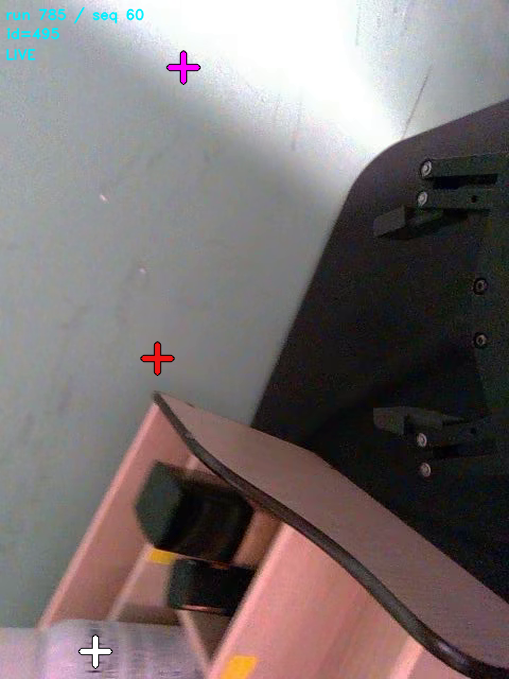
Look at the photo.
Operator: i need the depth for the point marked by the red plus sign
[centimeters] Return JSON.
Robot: {"result_cm": 35.8}
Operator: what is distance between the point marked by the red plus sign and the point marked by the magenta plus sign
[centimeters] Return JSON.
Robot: {"result_cm": 24.2}
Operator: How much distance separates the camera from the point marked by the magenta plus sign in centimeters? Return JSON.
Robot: {"result_cm": 34.2}
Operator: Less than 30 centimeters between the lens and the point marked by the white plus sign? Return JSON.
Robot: {"result": true}
